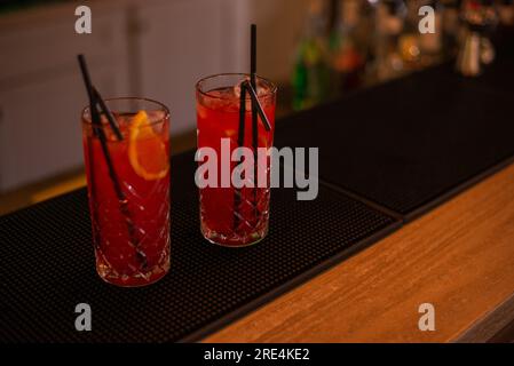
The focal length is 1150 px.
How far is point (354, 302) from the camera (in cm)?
98.6
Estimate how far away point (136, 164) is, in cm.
94.9
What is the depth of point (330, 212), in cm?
112.6
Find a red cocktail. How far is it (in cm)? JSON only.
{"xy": [128, 192], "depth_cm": 96.1}
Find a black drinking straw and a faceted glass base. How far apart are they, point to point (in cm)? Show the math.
Black drinking straw: pixel (108, 156), depth ~ 93.8 cm
Faceted glass base: pixel (134, 276), depth ~ 99.1 cm
Offset in the image plane ~ 10.4 cm
Depth offset = 99.1 - 93.8 = 5.3 cm
Total distance = sqrt(offset in the image plane**2 + depth offset**2) = sqrt(10.4**2 + 5.3**2) = 11.7 cm
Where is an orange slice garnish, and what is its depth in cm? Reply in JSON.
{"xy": [147, 149], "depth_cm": 94.7}
